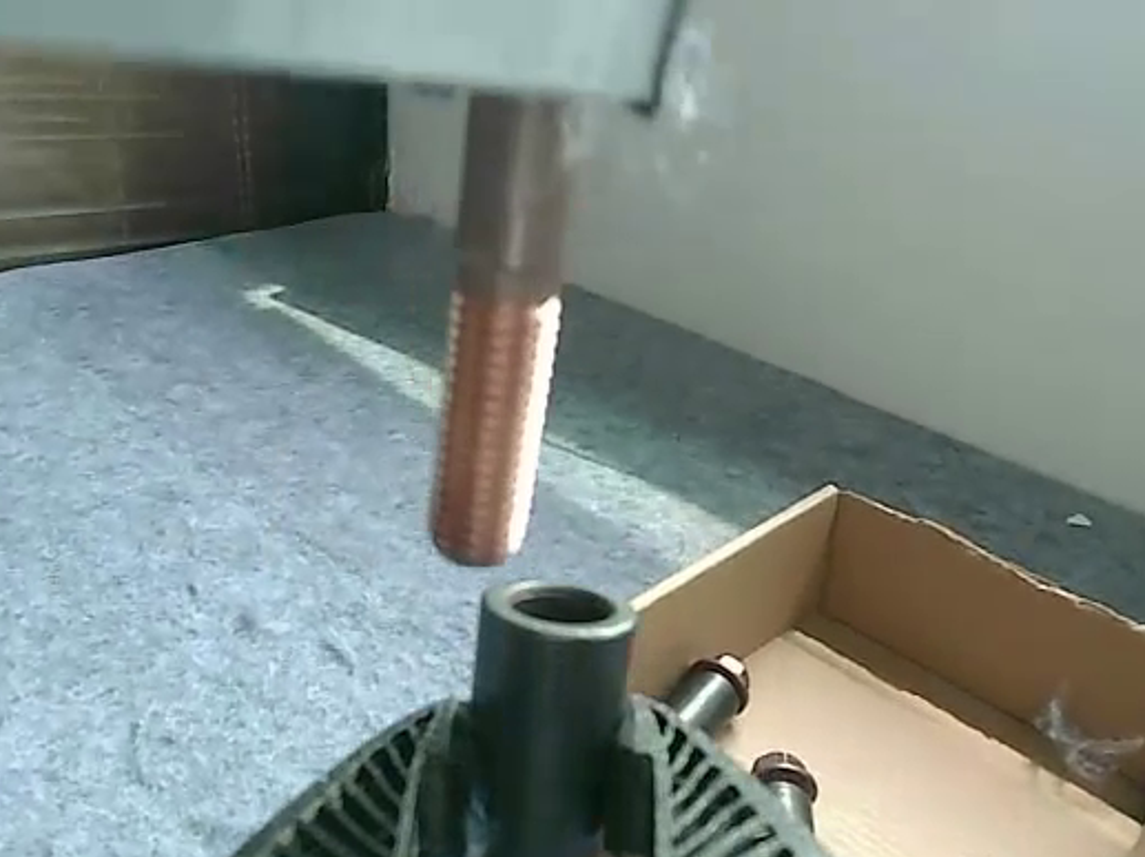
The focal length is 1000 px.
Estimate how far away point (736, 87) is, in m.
0.513
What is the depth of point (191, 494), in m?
0.398
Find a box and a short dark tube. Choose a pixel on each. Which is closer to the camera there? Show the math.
Box: at (1053, 785), depth ≈ 29.4 cm
Short dark tube: at (552, 643), depth ≈ 10.2 cm
Depths: 10.2 < 29.4
Closer: short dark tube
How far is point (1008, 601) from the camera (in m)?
0.306
